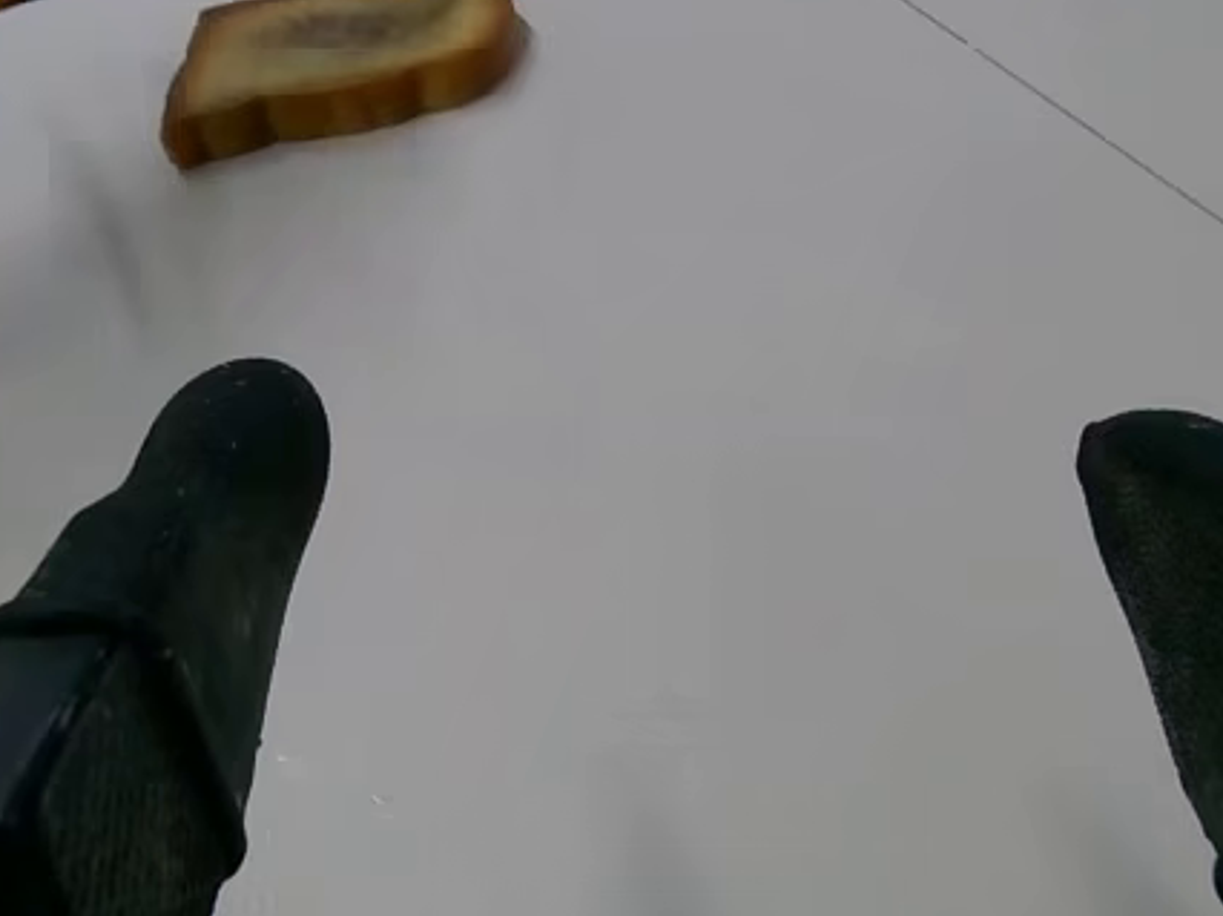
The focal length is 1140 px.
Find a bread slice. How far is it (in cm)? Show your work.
Pixel: (354, 55)
Endpoints: (171, 93), (516, 21)
Apparent span = √((516 − 171)² + (93 − 21)²) = 352 px
Physical span ≈ 13.8 cm
Distance from the camera = focal length × physical span ÷ apparent span = 1140 × 13.8 ÷ 352 = 44.7 cm
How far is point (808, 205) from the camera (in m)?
0.36
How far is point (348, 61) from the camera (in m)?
0.44
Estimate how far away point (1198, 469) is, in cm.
8.7
